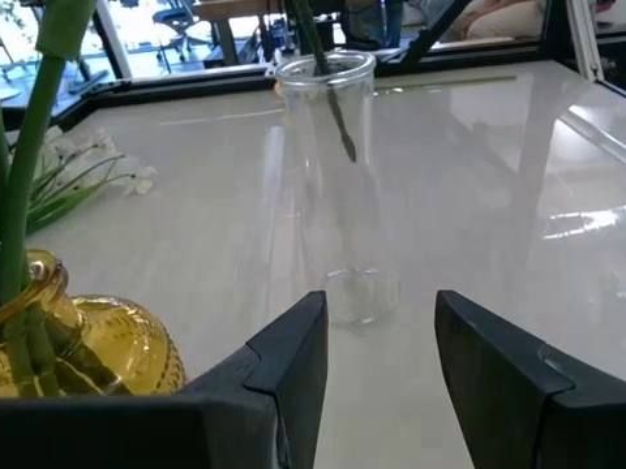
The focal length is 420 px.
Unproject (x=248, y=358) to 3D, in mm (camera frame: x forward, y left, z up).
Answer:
(70, 11, -21)

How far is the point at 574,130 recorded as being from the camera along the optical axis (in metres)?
0.415

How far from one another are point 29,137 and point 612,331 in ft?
0.884

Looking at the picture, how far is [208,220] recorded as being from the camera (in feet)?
1.253

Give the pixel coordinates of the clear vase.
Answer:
(327,183)

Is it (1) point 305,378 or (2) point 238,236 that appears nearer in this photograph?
(1) point 305,378

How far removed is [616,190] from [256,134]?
1.275 feet

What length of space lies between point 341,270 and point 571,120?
327 millimetres

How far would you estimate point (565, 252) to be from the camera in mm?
277

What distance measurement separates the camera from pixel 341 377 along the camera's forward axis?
227mm

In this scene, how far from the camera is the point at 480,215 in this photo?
325mm

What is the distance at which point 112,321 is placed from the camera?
0.132 meters

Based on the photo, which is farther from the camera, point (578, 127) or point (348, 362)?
point (578, 127)

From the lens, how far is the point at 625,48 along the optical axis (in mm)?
574

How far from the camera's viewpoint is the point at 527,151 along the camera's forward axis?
1.297 feet

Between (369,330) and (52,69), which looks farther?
(369,330)

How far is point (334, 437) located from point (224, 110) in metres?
0.527

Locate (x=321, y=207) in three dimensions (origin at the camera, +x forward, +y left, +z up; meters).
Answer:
(0.230, -0.005, 0.014)
